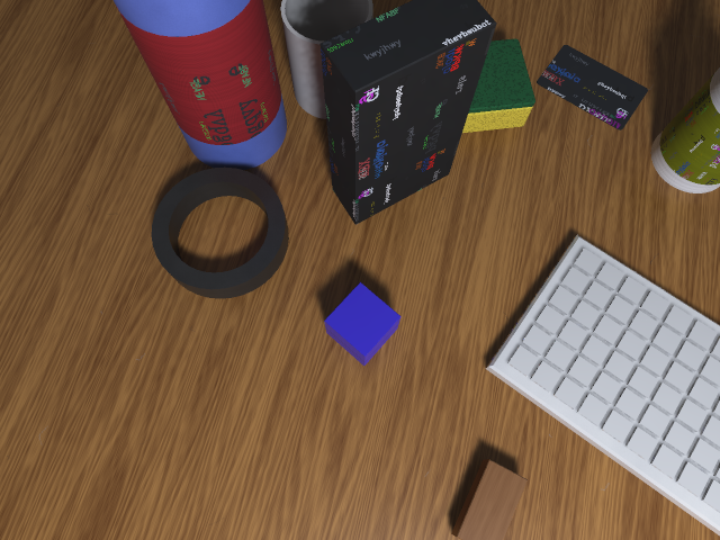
In camera coordinates, the block located at (489, 503) has a depth of 36.4cm.
Of pixel (665, 386) and the card located at (592, 87), the camera is closer to pixel (665, 386).
Relative to the camera, pixel (182, 453) sits at a depth of 39.3cm.
